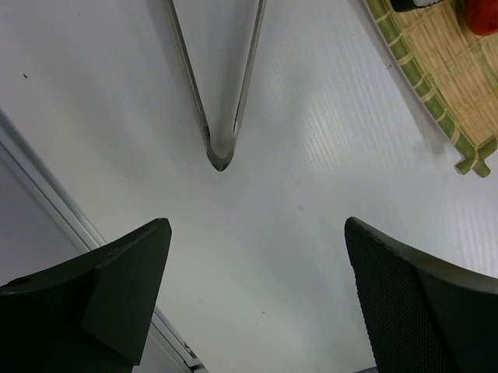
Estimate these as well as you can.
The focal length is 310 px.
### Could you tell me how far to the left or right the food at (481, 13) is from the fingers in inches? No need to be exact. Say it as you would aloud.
five inches right

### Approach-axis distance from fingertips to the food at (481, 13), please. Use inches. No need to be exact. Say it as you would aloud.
four inches

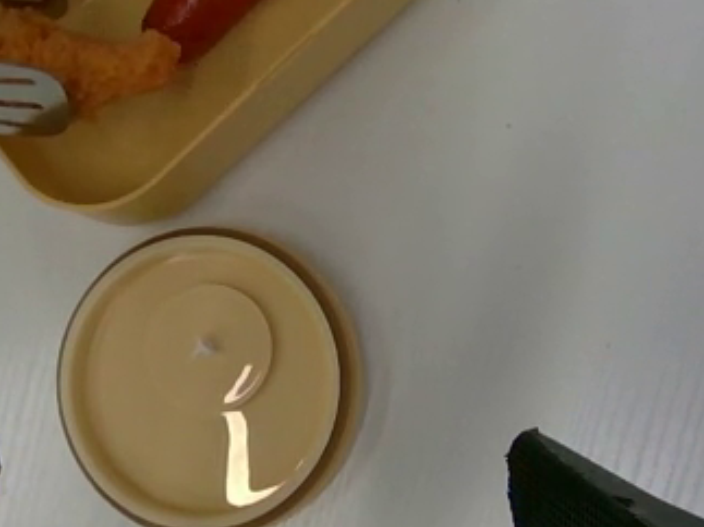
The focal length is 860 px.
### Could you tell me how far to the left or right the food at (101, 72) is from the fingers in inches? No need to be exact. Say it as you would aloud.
two inches left

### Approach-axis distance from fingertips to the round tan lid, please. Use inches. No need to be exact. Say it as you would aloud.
four inches

